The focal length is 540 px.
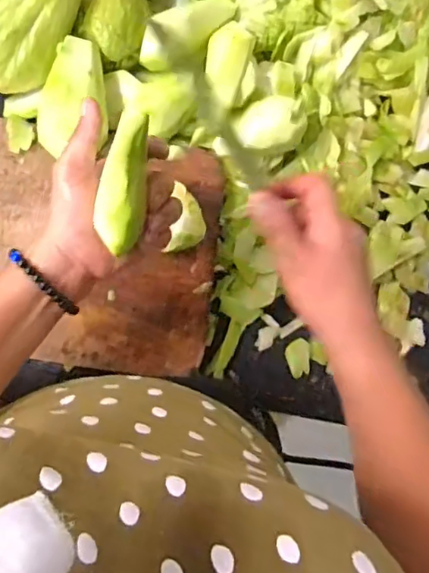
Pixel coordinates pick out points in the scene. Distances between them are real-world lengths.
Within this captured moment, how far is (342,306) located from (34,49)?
0.379 metres

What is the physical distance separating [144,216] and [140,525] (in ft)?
0.640

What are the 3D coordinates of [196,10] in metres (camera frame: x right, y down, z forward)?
(-0.021, -0.299, 0.543)

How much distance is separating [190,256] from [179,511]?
0.328 metres

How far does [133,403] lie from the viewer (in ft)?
1.201

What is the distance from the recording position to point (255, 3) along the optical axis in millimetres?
570

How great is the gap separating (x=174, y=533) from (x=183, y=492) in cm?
1.9

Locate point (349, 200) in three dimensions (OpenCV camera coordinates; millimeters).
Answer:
(140, -100, 605)

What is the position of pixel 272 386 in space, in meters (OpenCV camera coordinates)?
(0.051, 0.093, 0.578)

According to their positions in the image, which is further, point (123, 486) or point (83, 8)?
point (83, 8)

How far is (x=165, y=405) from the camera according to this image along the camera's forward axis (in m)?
0.373

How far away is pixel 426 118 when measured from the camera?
622 mm

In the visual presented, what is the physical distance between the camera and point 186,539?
23.6 cm

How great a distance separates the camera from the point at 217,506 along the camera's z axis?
0.826ft

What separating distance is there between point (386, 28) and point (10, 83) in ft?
1.360

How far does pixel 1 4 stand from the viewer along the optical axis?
0.461m

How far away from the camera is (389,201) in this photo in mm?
624

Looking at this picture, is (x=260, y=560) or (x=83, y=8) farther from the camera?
(x=83, y=8)

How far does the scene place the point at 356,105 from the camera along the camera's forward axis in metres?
0.616

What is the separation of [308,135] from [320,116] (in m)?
0.029

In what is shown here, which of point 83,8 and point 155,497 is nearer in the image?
point 155,497
